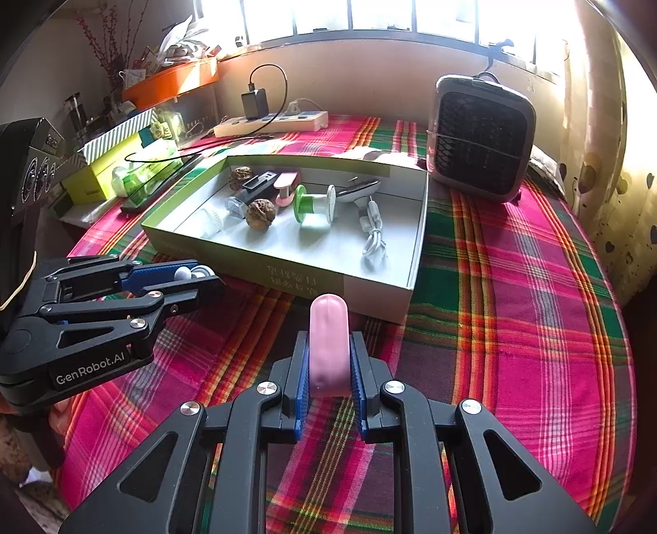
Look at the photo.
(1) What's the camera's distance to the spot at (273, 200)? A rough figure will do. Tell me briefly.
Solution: Somewhere near 0.25 m.
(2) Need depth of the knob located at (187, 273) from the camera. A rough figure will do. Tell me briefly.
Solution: 0.13 m from the camera.
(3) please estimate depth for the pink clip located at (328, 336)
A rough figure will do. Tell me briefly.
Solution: 0.11 m from the camera.
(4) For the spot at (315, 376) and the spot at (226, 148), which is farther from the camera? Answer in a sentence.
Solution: The farther one is the spot at (226, 148).
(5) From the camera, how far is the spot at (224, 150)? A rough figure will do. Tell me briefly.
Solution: Around 0.39 m.
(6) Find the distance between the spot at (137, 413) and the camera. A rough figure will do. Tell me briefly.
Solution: Depth: 0.12 m.
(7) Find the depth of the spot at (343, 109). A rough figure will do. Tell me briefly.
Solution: Around 0.50 m.
